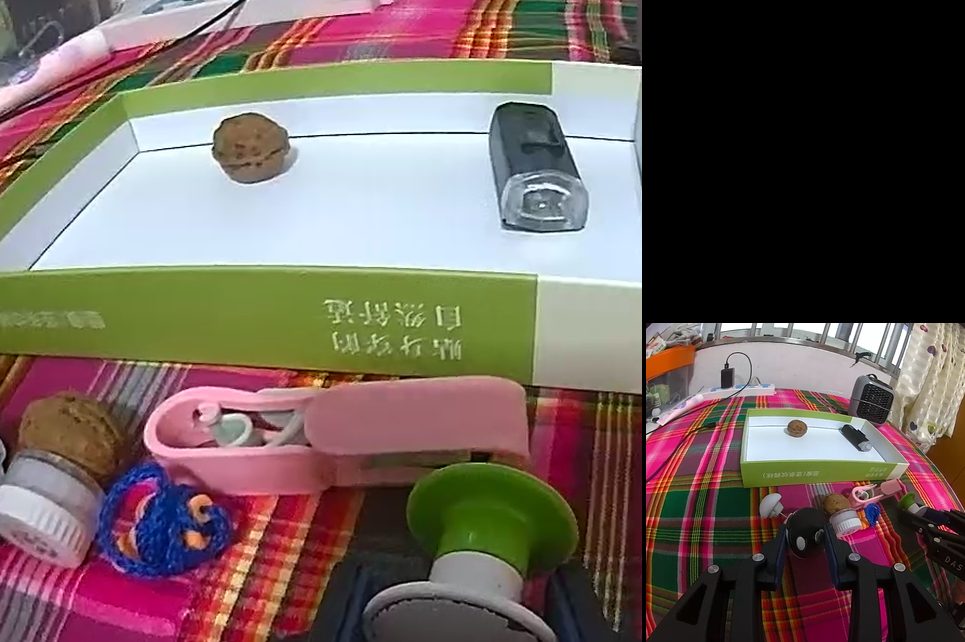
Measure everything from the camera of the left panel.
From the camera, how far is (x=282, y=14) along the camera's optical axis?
478mm

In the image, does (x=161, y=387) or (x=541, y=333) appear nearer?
(x=541, y=333)

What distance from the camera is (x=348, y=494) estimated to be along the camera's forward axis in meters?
0.151

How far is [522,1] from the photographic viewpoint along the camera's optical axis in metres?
0.446

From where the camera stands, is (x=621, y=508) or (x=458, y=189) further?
(x=458, y=189)

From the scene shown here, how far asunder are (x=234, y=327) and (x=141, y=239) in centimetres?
10.2

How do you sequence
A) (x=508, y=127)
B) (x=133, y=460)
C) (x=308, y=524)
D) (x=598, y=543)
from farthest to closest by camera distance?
(x=508, y=127), (x=133, y=460), (x=308, y=524), (x=598, y=543)

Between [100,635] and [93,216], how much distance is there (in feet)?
0.645

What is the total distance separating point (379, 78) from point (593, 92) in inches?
3.46

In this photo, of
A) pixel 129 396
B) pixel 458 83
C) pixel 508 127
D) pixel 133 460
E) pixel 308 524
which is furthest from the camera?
pixel 458 83

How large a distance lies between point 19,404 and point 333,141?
16.8 cm

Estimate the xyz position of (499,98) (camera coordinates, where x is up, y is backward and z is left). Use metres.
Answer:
(0.093, -0.256, -0.069)

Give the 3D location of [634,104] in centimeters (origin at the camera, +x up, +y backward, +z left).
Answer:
(9.1, -23.6, -12.1)

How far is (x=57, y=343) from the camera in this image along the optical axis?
207 millimetres

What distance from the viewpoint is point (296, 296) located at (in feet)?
0.532

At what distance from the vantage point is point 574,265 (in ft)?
0.637

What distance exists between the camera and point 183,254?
0.243 metres

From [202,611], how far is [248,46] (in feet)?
1.319

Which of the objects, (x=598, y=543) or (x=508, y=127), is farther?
(x=508, y=127)

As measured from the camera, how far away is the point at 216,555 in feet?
0.465

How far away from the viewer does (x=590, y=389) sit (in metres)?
0.155

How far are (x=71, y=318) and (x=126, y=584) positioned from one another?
0.085m

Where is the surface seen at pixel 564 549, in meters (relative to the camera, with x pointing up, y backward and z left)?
(-0.040, -0.106, -0.042)
